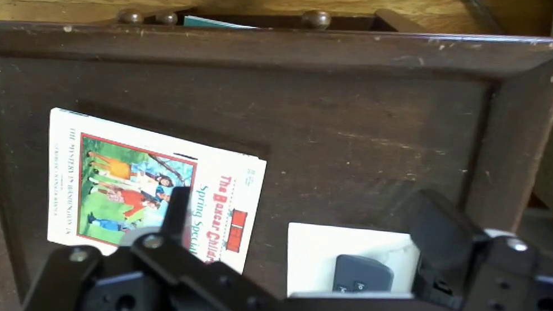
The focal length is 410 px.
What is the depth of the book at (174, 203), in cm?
40.8
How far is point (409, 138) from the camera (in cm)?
32.1
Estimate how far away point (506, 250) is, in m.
0.11
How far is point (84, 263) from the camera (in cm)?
10.3
